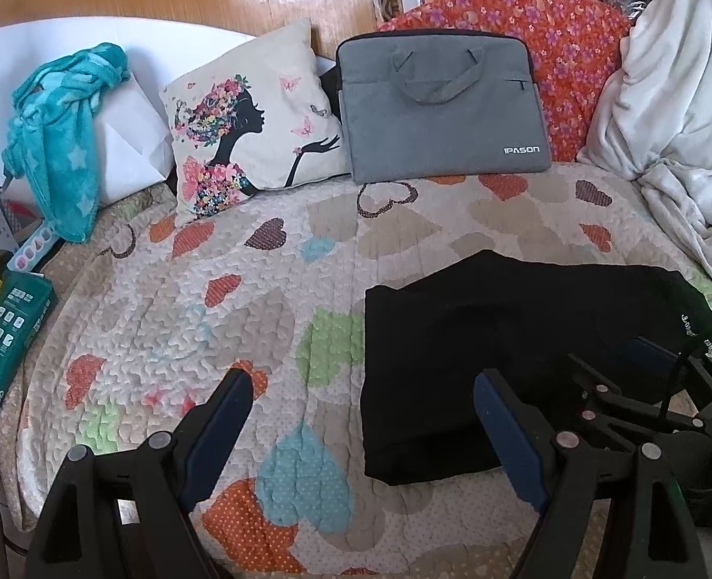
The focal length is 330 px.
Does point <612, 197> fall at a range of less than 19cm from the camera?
Nope.
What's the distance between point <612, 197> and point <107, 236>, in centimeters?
98.9cm.
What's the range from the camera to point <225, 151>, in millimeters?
521mm.
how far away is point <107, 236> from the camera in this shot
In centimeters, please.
54.1cm.
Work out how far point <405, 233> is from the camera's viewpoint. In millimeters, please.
431mm.
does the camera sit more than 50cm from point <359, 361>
Nope.
